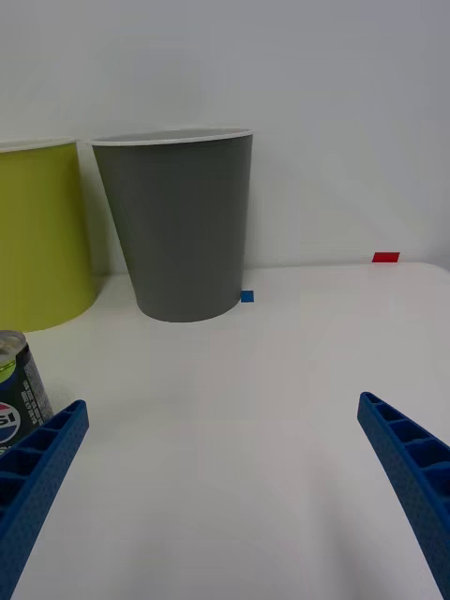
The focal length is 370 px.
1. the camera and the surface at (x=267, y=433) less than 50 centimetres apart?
Yes
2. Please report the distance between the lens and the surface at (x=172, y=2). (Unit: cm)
Looks like 47.0 centimetres.
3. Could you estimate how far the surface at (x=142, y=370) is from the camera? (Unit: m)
Maybe 0.406 metres.
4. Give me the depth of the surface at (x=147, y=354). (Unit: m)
Somewhere near 0.434 metres.
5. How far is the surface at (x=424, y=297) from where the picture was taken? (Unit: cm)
Its depth is about 52.4 centimetres.
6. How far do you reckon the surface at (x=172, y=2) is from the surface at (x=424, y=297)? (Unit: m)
It's about 0.523 metres.
